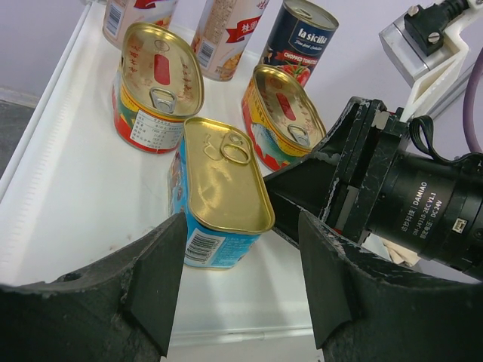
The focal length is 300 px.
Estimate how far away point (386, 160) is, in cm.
15.7
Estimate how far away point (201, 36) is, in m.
0.339
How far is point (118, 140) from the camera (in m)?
0.235
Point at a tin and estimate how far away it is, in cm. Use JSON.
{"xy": [215, 180], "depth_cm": 17.6}
